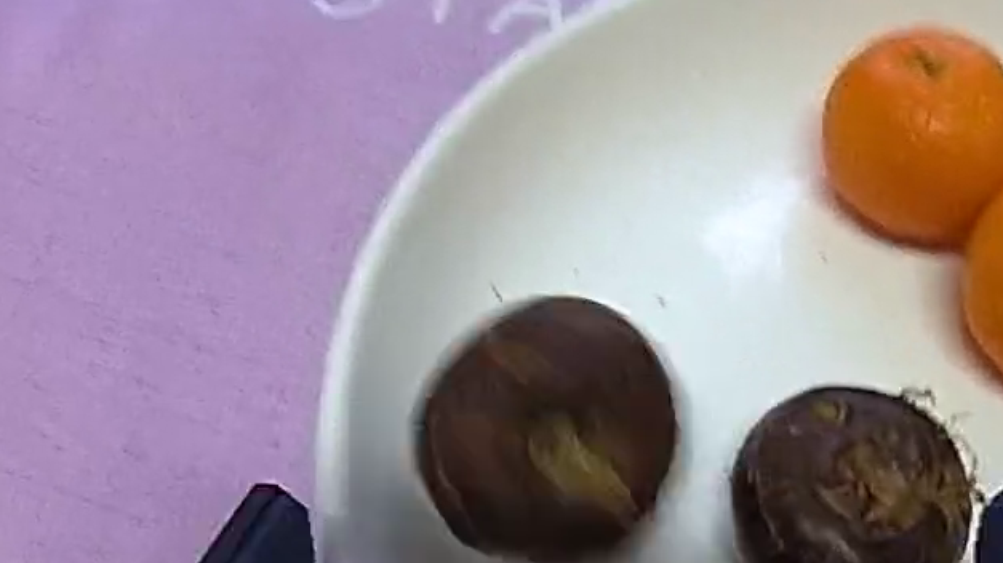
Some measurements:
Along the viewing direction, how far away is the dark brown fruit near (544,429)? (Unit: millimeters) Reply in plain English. Somewhere near 140mm.
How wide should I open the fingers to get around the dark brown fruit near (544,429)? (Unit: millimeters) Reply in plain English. Something like 42mm.
